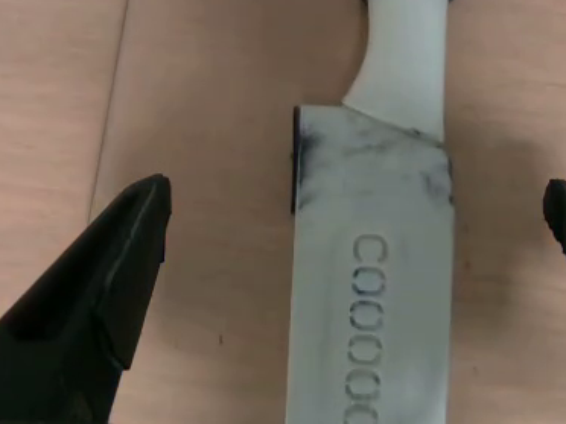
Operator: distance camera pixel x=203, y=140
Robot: 15.0 centimetres
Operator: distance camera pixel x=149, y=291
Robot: 11.9 centimetres
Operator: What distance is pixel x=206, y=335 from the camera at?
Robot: 14.2 centimetres
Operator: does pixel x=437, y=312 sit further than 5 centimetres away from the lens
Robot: Yes
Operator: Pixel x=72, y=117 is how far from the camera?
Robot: 15.4 centimetres
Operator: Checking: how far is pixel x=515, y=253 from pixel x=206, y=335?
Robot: 9.3 centimetres
